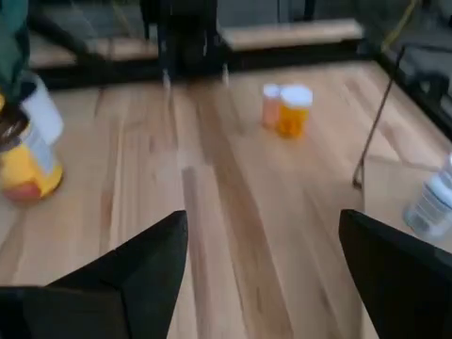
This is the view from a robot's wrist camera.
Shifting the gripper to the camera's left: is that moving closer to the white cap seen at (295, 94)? No
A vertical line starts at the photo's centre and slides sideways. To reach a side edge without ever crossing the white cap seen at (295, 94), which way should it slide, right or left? Left
